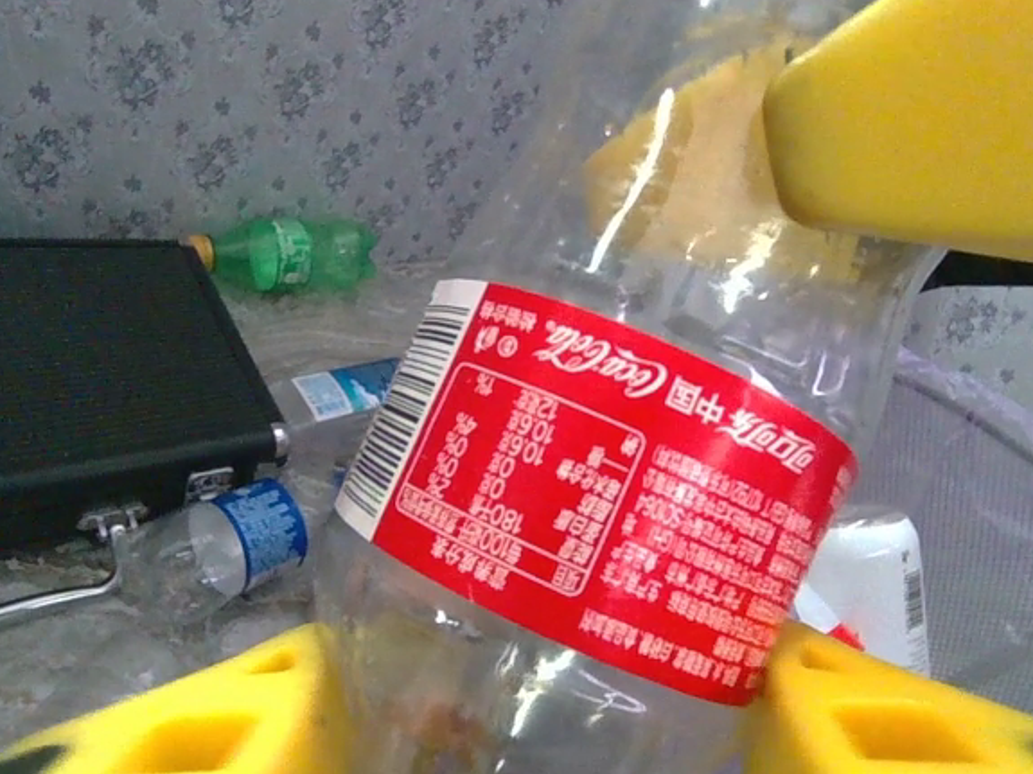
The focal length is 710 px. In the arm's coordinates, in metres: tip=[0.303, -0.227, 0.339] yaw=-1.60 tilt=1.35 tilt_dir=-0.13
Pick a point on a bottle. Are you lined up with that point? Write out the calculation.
Bottle: at (593, 462)
Where the gripper would land if lowered vertically: (539, 673)
Error right in the picture ≈ -0.012 m, after correcting for the viewing angle (in raw pixels, the point is right of the landing spot)
Error up in the picture ≈ 0.000 m
Picture right, in the arm's axes = (cos(yaw), sin(yaw)) = (cos(-1.60), sin(-1.60)) = (-0.029, -1.000)
Picture up, in the arm's axes = (-sin(yaw), cos(yaw)) = (1.000, -0.029)
Move = error right × picture right + error up × picture up = -0.012 × (-0.029, -1.000) + 0.000 × (1.000, -0.029) = (0.000, 0.012) m
Goal = tip + move = (0.303, -0.227) + (0.000, 0.012) = (0.303, -0.215) m
Distance to move = √(0.000² + 0.012²) = 0.012 m
Lined up (within 0.02 m)? 0.012 < 0.02, so yes
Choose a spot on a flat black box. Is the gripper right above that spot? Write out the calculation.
Flat black box: at (72, 381)
Where the gripper would land if lowered vertically: (539, 673)
Error right in the picture ≈ -0.179 m
Error up in the picture ≈ 0.264 m
Picture right, in the arm's axes = (cos(yaw), sin(yaw)) = (cos(-1.60), sin(-1.60)) = (-0.029, -1.000)
Picture up, in the arm's axes = (-sin(yaw), cos(yaw)) = (1.000, -0.029)
Move = error right × picture right + error up × picture up = -0.179 × (-0.029, -1.000) + 0.264 × (1.000, -0.029) = (0.269, 0.171) m
Goal = tip + move = (0.303, -0.227) + (0.269, 0.171) = (0.572, -0.056) m
Distance to move = √(0.269² + 0.171²) = 0.319 m
Lined up (within 0.02 m)? 0.319 ≥ 0.02, so no
